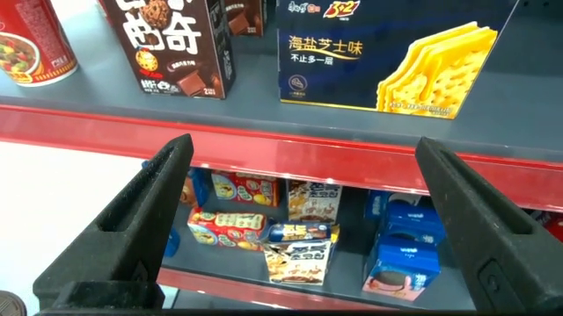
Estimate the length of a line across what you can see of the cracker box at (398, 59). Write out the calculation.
Actual span: about 15.6 cm
Edges: (279, 59), (485, 59)
Span in the image = 485 - 279 = 206 px
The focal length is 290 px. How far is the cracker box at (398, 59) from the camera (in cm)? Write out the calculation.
Depth = focal length * actual span / span in the image = 290 * 15.6 / 206 = 22.0 cm
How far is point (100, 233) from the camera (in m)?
0.08
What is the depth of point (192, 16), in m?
0.22
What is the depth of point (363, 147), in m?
0.24
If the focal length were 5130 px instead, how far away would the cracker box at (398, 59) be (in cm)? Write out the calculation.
Depth = focal length * actual span / span in the image = 5130 * 15.6 / 206 = 388.5 cm
